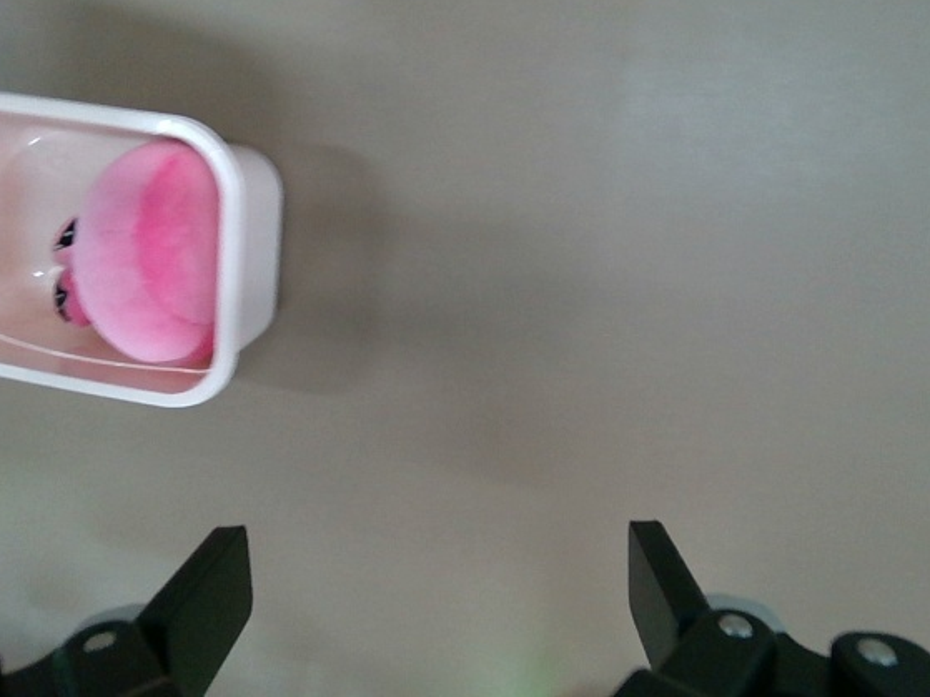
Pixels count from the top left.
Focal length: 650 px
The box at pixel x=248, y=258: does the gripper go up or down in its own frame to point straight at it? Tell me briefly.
The gripper should go up.
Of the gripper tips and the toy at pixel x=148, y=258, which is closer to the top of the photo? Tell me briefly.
The toy at pixel x=148, y=258 is nearer the top of the photo than the gripper tips.
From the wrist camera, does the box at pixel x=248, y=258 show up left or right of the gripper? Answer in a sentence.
The side of the gripper that the box at pixel x=248, y=258 is on is the left.
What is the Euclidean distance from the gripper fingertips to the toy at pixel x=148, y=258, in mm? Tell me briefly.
The toy at pixel x=148, y=258 lies roughly 440mm from the fingertips.
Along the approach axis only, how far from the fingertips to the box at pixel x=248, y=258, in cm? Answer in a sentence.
The box at pixel x=248, y=258 lies ahead of the gripper tips, along the gripper axis, by 38.5cm.
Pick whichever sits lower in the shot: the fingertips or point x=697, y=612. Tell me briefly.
In the shot, point x=697, y=612 appears lower than the fingertips.
